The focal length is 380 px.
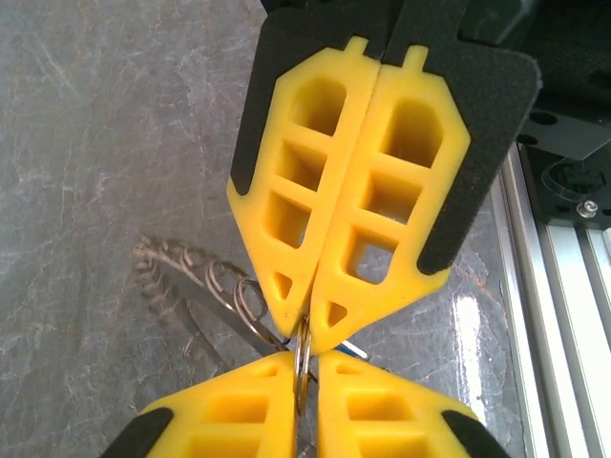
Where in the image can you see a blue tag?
(355, 349)

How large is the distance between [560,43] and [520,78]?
3.2 centimetres

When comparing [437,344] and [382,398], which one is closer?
[382,398]

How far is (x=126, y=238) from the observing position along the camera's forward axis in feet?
0.978

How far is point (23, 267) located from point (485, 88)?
33.6 centimetres

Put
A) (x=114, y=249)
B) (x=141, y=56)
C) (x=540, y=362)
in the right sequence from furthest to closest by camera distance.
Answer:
(x=141, y=56), (x=114, y=249), (x=540, y=362)

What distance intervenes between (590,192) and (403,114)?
1.013 feet

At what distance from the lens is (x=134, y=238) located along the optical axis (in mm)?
298

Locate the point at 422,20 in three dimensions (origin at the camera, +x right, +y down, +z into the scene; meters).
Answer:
(0.021, -0.037, 0.065)

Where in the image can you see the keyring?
(303, 348)

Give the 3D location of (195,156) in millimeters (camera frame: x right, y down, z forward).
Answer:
(-96, -67, 342)

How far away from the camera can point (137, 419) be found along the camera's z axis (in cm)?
6.2

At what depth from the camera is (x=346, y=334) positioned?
8.3 centimetres

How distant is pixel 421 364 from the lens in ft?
0.795

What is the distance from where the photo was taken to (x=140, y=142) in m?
0.352

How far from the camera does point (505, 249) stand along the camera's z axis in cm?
28.4

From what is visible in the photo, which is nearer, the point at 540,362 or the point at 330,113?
the point at 330,113

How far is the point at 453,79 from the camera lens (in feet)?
0.211

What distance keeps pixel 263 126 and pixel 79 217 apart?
0.288 meters
